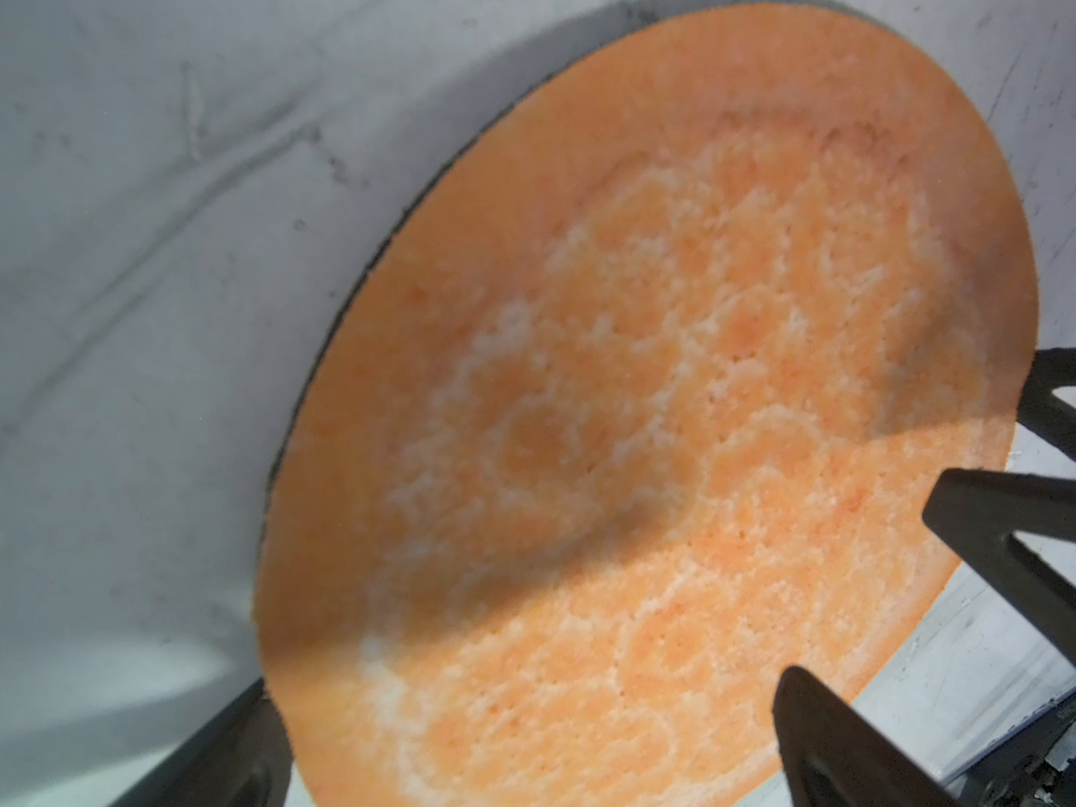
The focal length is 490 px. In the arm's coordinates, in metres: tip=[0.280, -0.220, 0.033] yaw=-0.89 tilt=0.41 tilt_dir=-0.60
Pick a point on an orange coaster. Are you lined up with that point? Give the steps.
Orange coaster: pixel (690, 325)
Going straight down, the gripper lands at: (527, 653)
Error right in the image ~ 0.034 m
Error up in the image ~ 0.064 m
Image right, in the arm's axes = (cos(yaw), sin(yaw)) = (cos(-0.89), sin(-0.89)) = (0.629, -0.777)
Image up, in the arm's axes = (-sin(yaw), cos(yaw)) = (0.777, 0.629)
Move = error right * image right + error up * image up = 0.034 * (0.629, -0.777) + 0.064 * (0.777, 0.629) = (0.071, 0.014) m
New position = tip + move = (0.280, -0.220) + (0.071, 0.014) = (0.351, -0.206) m
Distance to move = sqrt(0.071**2 + 0.014**2) = 0.072 m
Lined up (within 0.02 m)? 0.072 >= 0.02, so no
